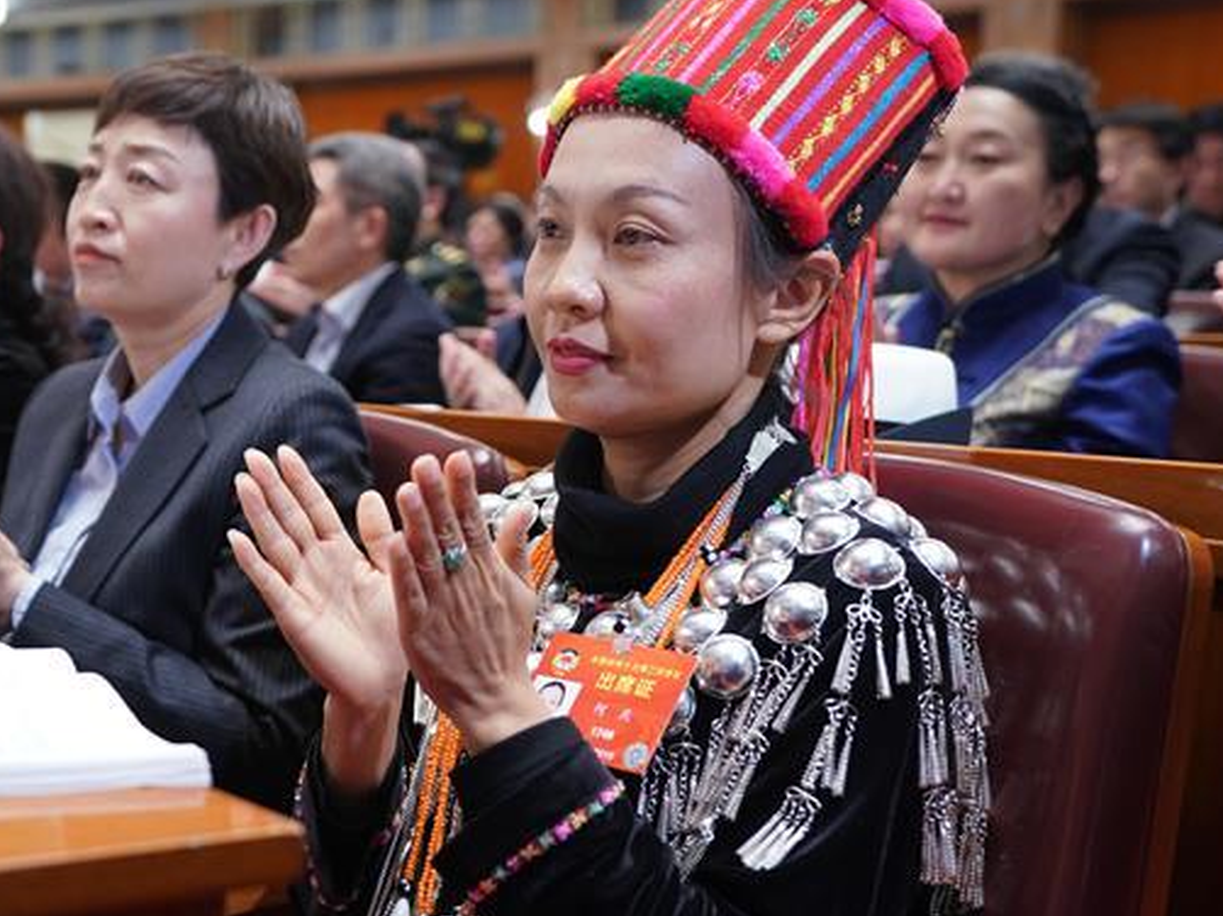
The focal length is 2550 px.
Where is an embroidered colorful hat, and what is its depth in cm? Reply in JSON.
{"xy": [793, 118], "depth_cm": 143.1}
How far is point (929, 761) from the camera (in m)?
1.339
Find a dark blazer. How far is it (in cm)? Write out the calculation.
Pixel: (183, 556)
Edges: (222, 785), (227, 313)
Apparent span = √((227 - 222)² + (785 - 313)²) = 472 px
Actual span ≈ 34.2 cm
Distance from the camera = focal length × actual span / apparent span = 2550 × 34.2 / 472 = 184.8 cm
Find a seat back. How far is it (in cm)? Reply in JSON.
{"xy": [1065, 749], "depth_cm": 134.3}
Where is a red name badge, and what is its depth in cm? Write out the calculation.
Pixel: (612, 693)
Edges: (542, 654), (666, 722)
Apparent span = √((666 - 542)² + (722 - 654)²) = 141 px
Actual span ≈ 7.7 cm
Distance from the camera = focal length × actual span / apparent span = 2550 × 7.7 / 141 = 139.3 cm
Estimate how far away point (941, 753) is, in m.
1.341
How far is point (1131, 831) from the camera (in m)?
1.320
